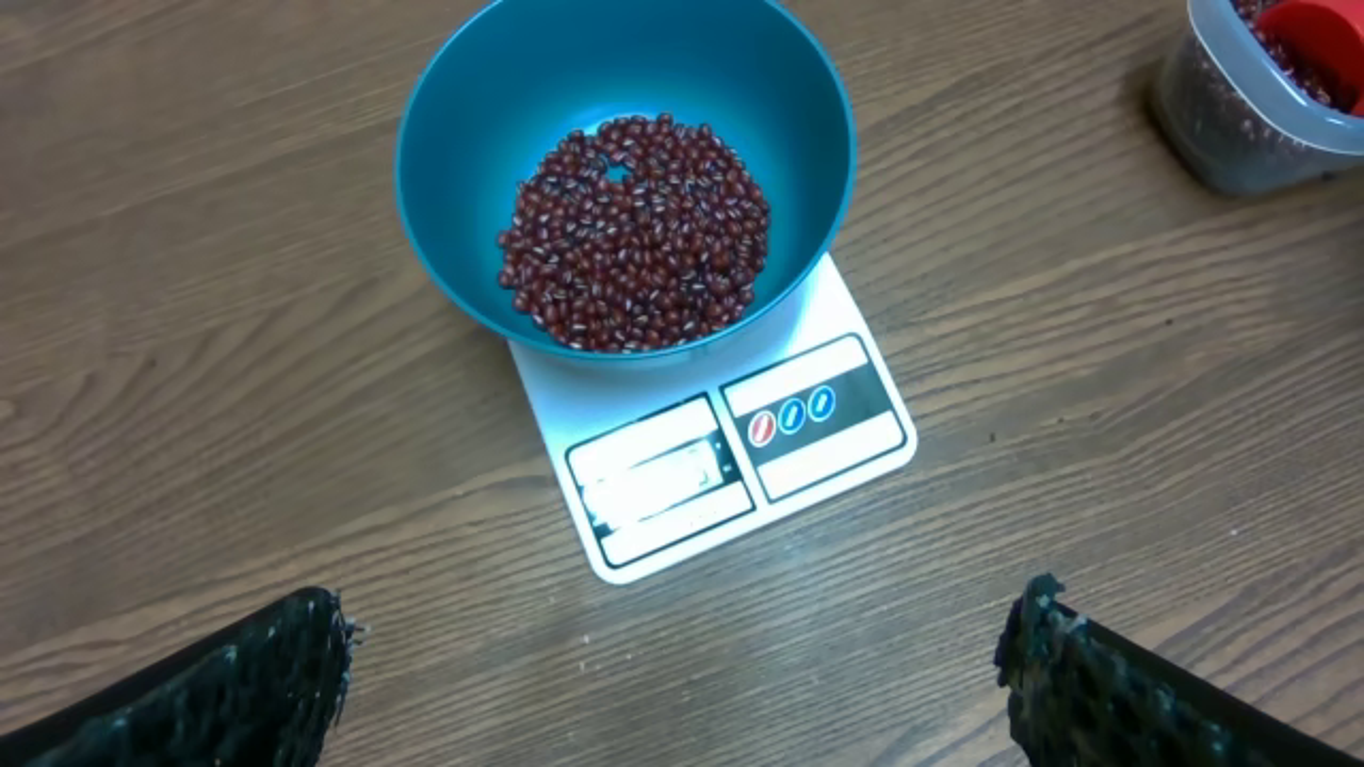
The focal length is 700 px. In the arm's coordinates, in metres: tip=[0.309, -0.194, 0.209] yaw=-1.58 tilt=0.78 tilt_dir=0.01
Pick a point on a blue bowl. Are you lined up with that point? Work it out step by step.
Blue bowl: at (557, 64)
Going straight down, the gripper lands at: (690, 623)
Gap right in the picture ≈ -0.058 m
Gap up in the picture ≈ 0.229 m
Picture right, in the arm's axes = (cos(yaw), sin(yaw)) = (cos(-1.58), sin(-1.58)) = (-0.009, -1.000)
Picture up, in the arm's axes = (-sin(yaw), cos(yaw)) = (1.000, -0.009)
Move = gap right · picture right + gap up · picture up = -0.058 · (-0.009, -1.000) + 0.229 · (1.000, -0.009) = (0.230, 0.056) m
Target = tip + move = (0.309, -0.194) + (0.230, 0.056) = (0.539, -0.138) m
Distance to move = √(0.230² + 0.056²) = 0.237 m
Lined up (within 0.02 m)? 0.237 ≥ 0.02, so no
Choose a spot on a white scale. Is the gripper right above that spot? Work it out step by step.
White scale: at (697, 446)
Going straight down, the gripper lands at: (690, 623)
Gap right in the picture ≈ 0.003 m
Gap up in the picture ≈ 0.073 m
Picture right, in the arm's axes = (cos(yaw), sin(yaw)) = (cos(-1.58), sin(-1.58)) = (-0.009, -1.000)
Picture up, in the arm's axes = (-sin(yaw), cos(yaw)) = (1.000, -0.009)
Move = gap right · picture right + gap up · picture up = 0.003 · (-0.009, -1.000) + 0.073 · (1.000, -0.009) = (0.073, -0.004) m
Target = tip + move = (0.309, -0.194) + (0.073, -0.004) = (0.382, -0.198) m
Distance to move = √(0.073² + (-0.004)²) = 0.073 m
Lined up (within 0.02 m)? 0.073 ≥ 0.02, so no
